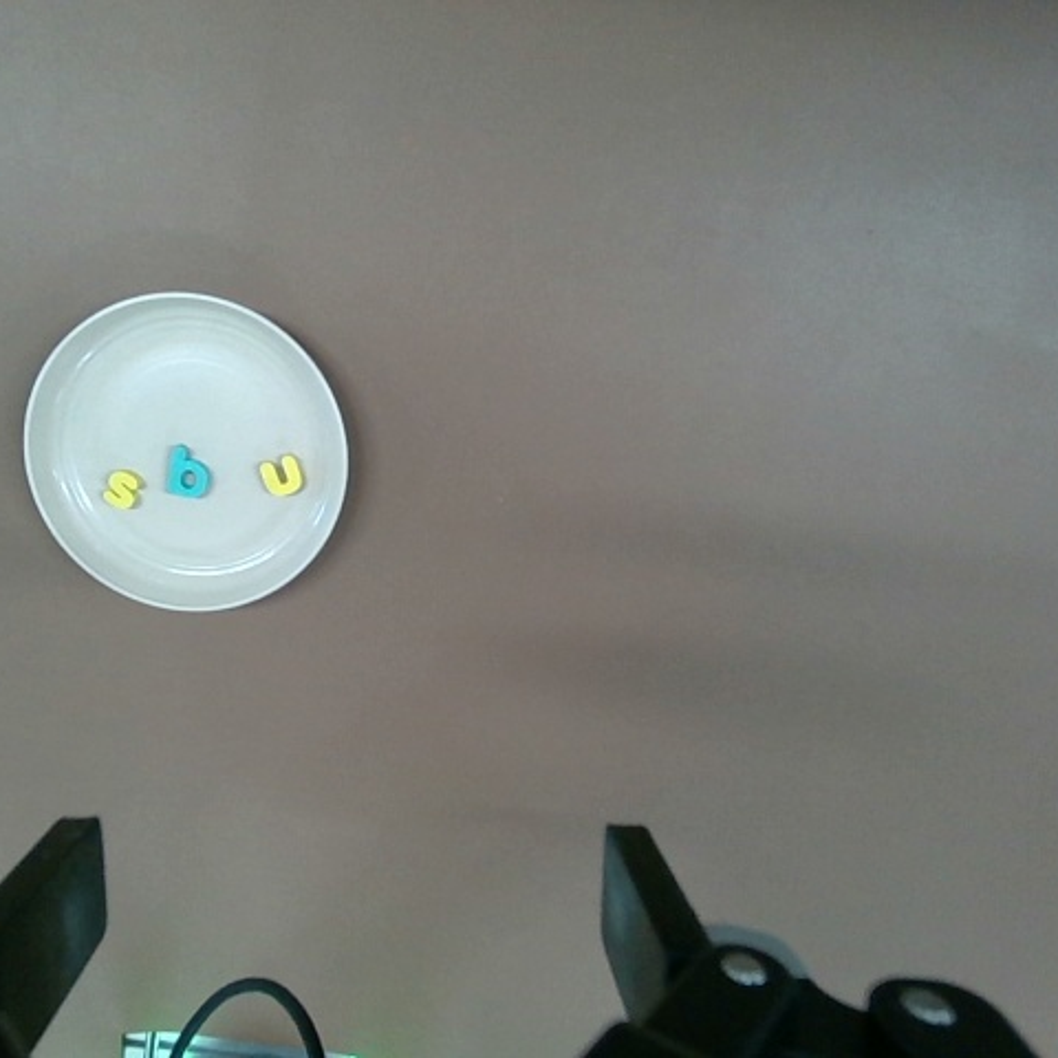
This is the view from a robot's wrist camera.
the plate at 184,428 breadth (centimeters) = 19.9
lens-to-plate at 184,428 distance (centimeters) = 54.0
